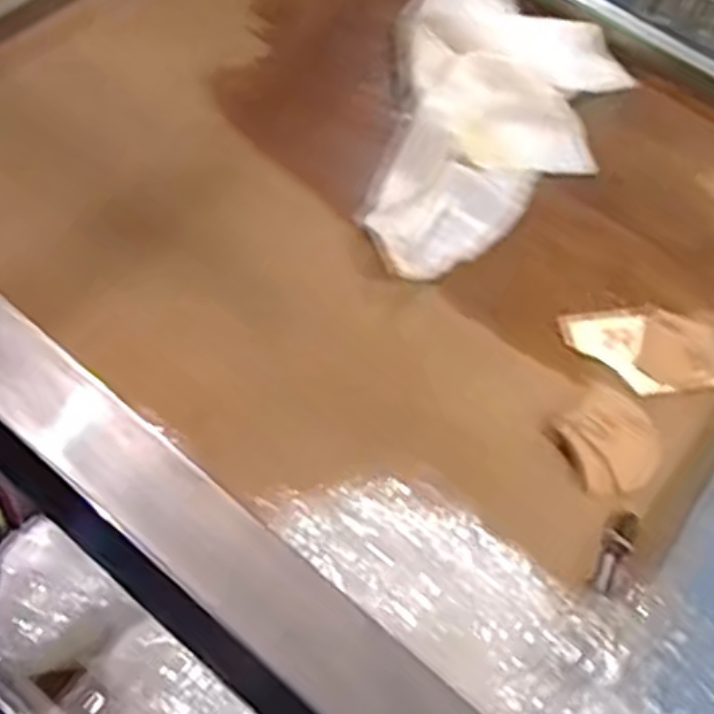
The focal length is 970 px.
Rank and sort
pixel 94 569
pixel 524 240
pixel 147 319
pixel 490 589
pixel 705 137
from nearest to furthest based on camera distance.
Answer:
1. pixel 490 589
2. pixel 94 569
3. pixel 147 319
4. pixel 524 240
5. pixel 705 137

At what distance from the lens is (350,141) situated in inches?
45.58

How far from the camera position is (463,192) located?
3.506 feet

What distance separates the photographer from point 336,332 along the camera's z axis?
961 mm

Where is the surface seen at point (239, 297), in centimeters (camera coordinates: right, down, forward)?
(-11.6, -5.9, 95.0)

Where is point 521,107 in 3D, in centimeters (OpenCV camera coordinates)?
(19.2, -29.4, 114.1)

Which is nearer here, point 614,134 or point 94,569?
point 94,569

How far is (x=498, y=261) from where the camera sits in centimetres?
104.2

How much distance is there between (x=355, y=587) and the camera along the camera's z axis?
2.033ft

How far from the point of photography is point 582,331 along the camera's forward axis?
3.329 ft

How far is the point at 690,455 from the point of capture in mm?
950

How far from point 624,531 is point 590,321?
0.228 meters

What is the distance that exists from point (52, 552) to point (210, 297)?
1.038 feet

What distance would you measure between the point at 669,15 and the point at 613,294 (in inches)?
67.60

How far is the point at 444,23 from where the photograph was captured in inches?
46.51

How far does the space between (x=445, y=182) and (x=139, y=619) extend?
595 mm

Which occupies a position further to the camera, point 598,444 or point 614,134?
point 614,134

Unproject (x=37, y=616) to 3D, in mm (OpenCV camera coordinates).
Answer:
(-231, 187, 702)

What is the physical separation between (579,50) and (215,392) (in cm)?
68.1

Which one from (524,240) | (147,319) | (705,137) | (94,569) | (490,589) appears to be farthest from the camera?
(705,137)

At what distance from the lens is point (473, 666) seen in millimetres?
598

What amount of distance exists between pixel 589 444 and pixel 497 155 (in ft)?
1.133

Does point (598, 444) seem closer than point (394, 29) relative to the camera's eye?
Yes
